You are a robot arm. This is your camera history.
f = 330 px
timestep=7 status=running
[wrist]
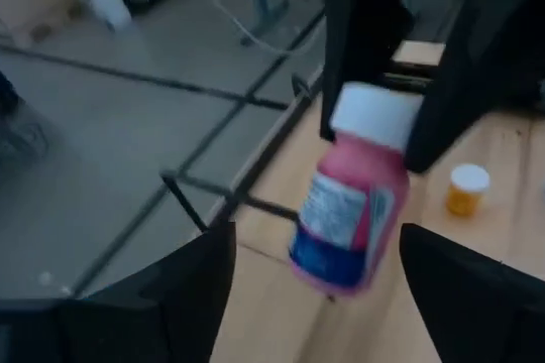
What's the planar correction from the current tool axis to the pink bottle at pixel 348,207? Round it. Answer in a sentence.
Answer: 0.01 metres to the right and 0.01 metres up should do it.
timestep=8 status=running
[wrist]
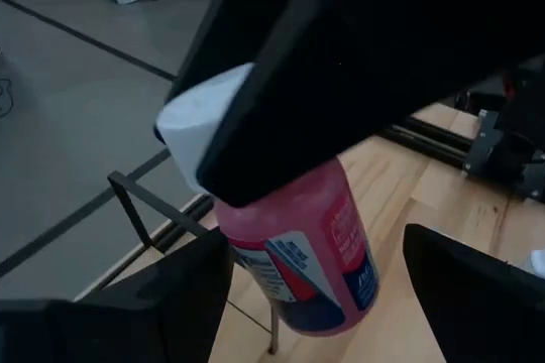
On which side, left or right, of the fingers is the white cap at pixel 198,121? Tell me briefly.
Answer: Easy: left.
